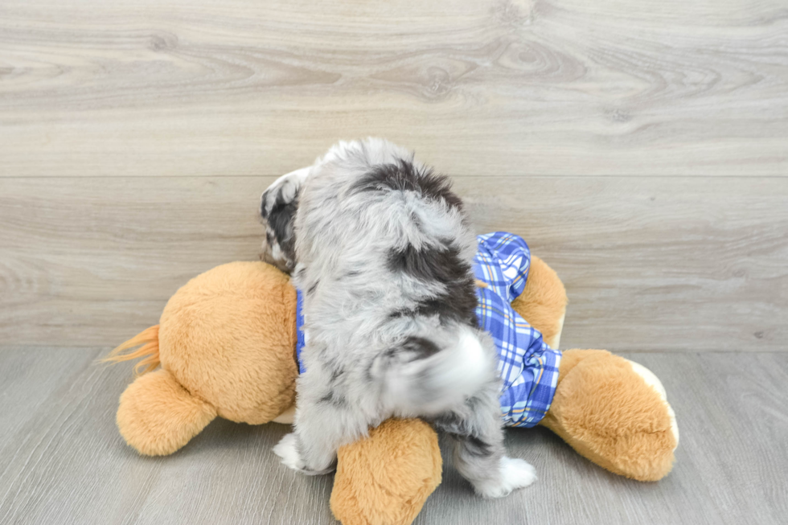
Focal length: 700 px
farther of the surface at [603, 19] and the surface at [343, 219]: surface at [603, 19]
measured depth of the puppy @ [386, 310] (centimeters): 49.4
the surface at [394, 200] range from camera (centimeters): 51.9
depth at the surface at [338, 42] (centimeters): 67.2
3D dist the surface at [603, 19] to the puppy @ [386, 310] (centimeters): 37.5
